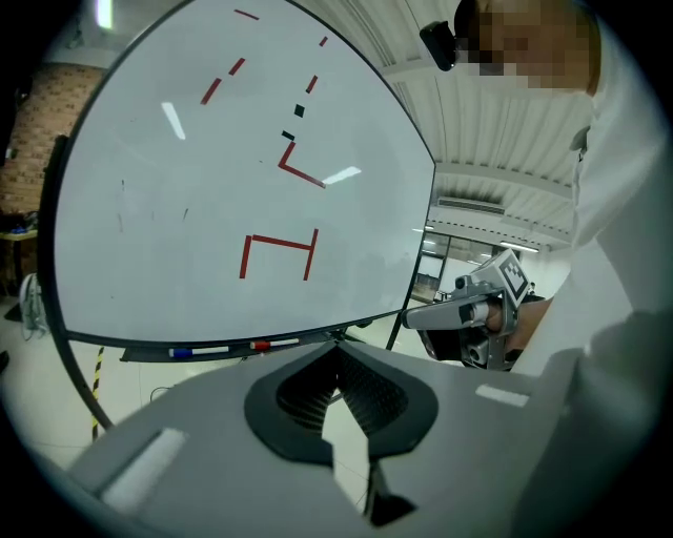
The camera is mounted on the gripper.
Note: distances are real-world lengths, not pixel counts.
How far is it from pixel (456,268) over to pixel (421,236)?
Measured point to point, pixel (456,268) and pixel (421,236) are 423 centimeters apart.
How much is the distance from pixel (387,232) to pixel (280,177)?
Measured point to point, pixel (387,232) and pixel (280,177) are 41 centimeters apart.
How far would I have to move to get from pixel (247,133) to pixel (446,148) in a straight line?
distance from pixel (247,133) to pixel (446,148) is roughly 278 centimeters
Depth to pixel (268,257), please.
Along the camera's viewing axis, pixel (268,257) is 30 centimeters out.
What's the z-distance of pixel (247,133) from the camera?
In this image, the depth of pixel (247,133) is roughly 21 centimeters.
Would you say pixel (387,232) or pixel (446,148) is farther from the camera?
Measured from the camera, the farther of pixel (387,232) and pixel (446,148) is pixel (446,148).
Need depth of pixel (456,268) from the camera.
The camera is separated from pixel (456,268) by 385 centimeters.
Need to know if pixel (280,177) is further from the camera than pixel (421,236). Return a boolean.
False
